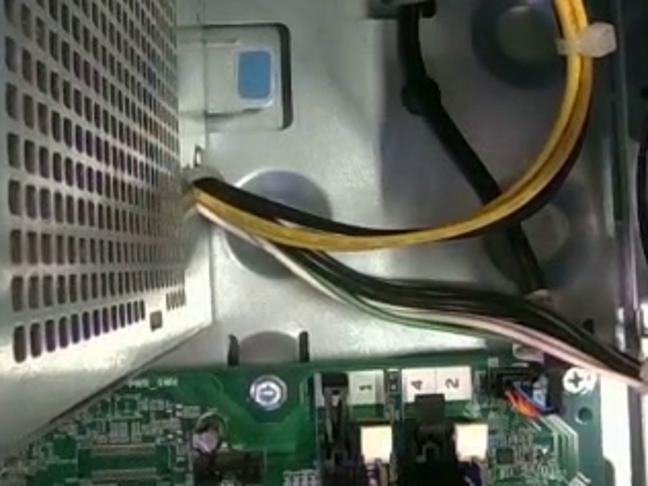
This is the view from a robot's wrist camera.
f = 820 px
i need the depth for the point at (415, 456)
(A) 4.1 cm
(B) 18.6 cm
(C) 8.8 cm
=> B
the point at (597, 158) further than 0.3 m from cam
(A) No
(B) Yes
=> A
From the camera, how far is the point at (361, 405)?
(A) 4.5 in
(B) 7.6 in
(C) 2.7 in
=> B
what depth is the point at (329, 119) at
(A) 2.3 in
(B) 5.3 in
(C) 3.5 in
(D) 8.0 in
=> D
